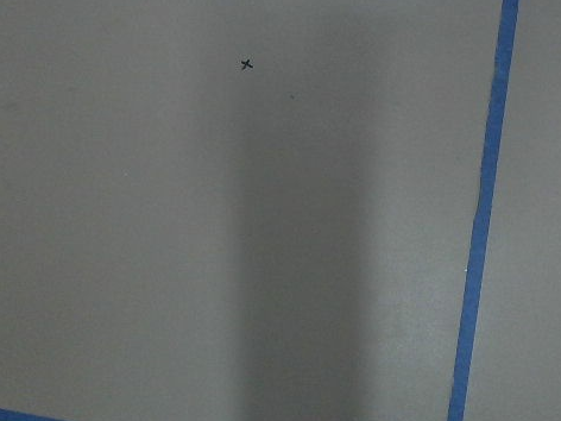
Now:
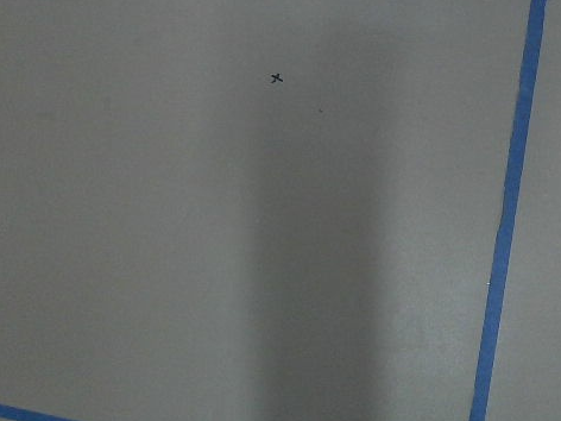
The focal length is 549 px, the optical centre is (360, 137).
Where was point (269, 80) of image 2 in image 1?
[240, 67]
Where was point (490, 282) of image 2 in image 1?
[468, 269]
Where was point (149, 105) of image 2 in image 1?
[116, 94]
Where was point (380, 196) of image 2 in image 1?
[355, 184]
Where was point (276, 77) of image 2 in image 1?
[246, 64]
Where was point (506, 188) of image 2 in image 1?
[483, 173]
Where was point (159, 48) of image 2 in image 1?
[126, 35]
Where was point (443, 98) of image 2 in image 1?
[418, 81]
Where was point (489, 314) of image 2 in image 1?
[467, 301]
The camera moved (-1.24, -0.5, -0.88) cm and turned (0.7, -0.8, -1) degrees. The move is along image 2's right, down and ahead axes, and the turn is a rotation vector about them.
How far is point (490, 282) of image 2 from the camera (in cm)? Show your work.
Match in image 1: (468, 269)
Lens distortion: small
Corrected for the turn = (468, 269) rotated by (-0.7, 0.8, 1) degrees = (474, 278)
Shift in x = 474 - 490 = -16 px
Pixels from centre = 474 - 360 = 114 px
Depth = (focal length × move right - pixels from centre × move ahead) / shift = (549 × (-1.24) - 114 × (-0.88)) / (-16) = (-680.76 - (-100.32)) / (-16) = -580.44 / (-16) = 36.3 cm
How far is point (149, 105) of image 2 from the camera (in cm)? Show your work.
Match in image 1: (116, 94)
Lens distortion: small
Corrected for the turn = (116, 94) rotated by (-0.7, 0.8, 1) degrees = (126, 97)
Shift in x = 126 - 149 = -23 px
Pixels from centre = 126 - 360 = -234 px
Depth = (focal length × move right - pixels from centre × move ahead) / shift = (549 × (-1.24) - (-234) × (-0.88)) / (-23) = (-680.76 - 205.92) / (-23) = -886.68 / (-23) = 38.6 cm
